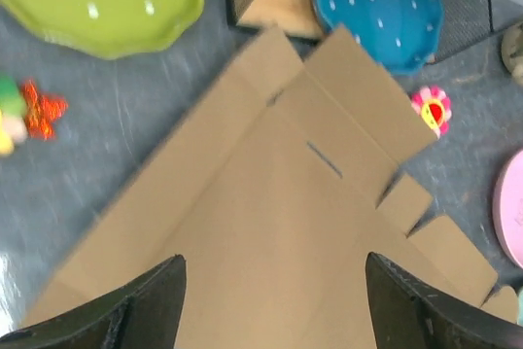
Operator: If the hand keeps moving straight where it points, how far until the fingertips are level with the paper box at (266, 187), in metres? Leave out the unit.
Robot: 0.202
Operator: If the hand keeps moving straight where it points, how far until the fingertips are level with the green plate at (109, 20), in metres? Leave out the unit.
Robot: 0.262
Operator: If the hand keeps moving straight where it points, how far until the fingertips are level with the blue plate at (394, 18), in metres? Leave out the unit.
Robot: 0.406
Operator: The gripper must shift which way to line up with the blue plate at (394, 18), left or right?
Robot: right
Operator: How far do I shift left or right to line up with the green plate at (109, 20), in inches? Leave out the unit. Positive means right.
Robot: -5.8
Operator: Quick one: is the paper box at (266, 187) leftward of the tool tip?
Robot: yep
